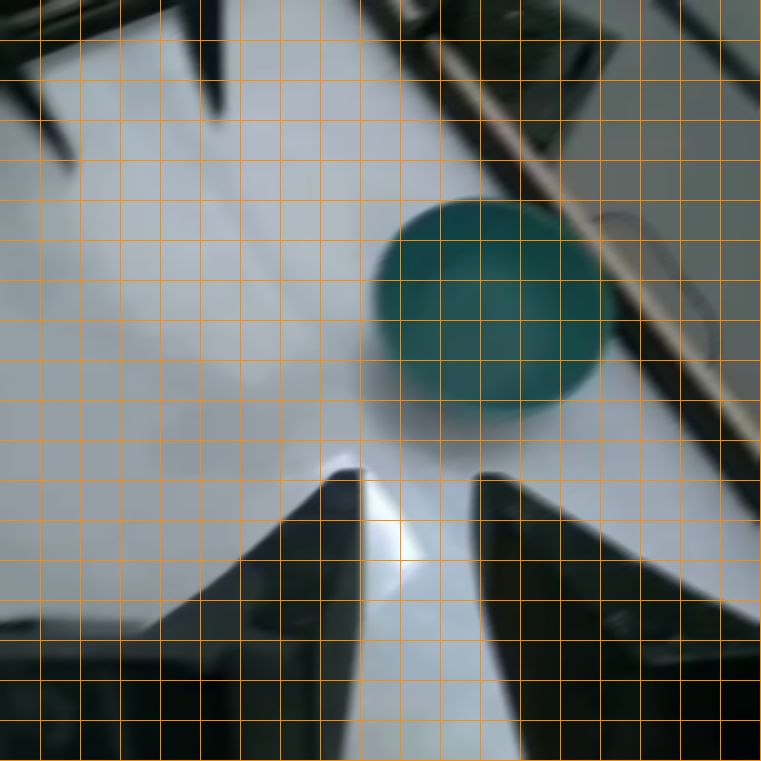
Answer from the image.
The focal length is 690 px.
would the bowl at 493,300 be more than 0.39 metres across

No.

